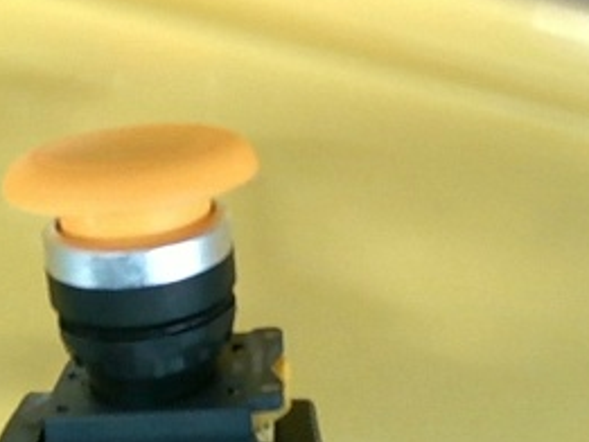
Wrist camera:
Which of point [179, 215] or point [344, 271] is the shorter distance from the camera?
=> point [179, 215]
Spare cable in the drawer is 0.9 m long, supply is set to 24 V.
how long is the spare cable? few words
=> 0.9 m long
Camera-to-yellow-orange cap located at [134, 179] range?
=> 5.0 in
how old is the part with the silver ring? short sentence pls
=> I can't tell its age from a photo.
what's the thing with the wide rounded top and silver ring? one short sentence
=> It looks like an orange mushroom-head push button.
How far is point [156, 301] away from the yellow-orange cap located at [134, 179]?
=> 0.7 in
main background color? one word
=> Yellow
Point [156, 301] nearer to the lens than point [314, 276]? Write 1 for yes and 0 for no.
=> 1
